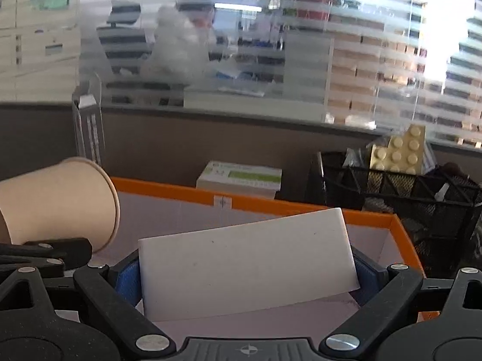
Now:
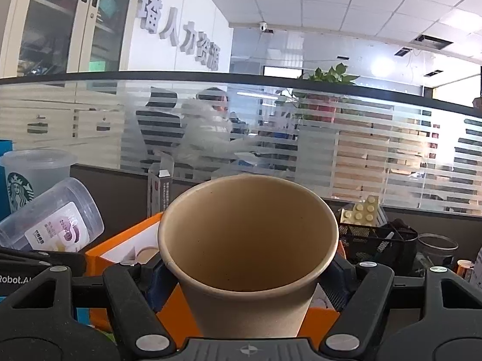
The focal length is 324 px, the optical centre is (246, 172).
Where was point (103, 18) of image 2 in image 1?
out of view
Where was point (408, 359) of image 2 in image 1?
on the gripper
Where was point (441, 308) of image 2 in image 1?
on the gripper
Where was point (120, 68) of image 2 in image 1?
out of view
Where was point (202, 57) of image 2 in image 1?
out of view
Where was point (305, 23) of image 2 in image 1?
out of view
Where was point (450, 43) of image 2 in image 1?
out of view
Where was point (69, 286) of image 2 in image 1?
on the gripper
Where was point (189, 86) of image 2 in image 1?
out of view
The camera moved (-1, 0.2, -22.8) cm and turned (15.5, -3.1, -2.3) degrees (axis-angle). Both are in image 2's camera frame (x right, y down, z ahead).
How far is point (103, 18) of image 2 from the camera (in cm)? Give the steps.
Same point in image 1: out of view, so can't triangulate
Depth by eye ≈ 126.1 cm
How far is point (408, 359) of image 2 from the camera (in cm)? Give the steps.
Same point in image 1: it moves with the camera, so can't triangulate
Depth by eye ≈ 4.8 cm
